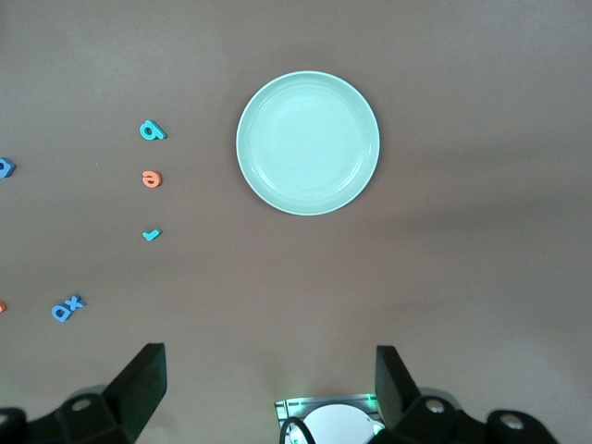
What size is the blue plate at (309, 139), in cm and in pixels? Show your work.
Physical span ≈ 19.8 cm
Edge pixels: (308, 71), (308, 215)
Span in the image = 215 - 71 = 144 px
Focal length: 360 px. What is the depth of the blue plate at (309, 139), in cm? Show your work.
Depth = focal length * physical span / span in the image = 360 * 19.8 / 144 = 49.5 cm
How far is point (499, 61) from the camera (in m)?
0.473
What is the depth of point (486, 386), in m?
0.664
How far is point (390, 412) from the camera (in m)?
0.126
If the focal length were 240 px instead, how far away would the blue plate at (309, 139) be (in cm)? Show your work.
Depth = focal length * physical span / span in the image = 240 * 19.8 / 144 = 33.0 cm
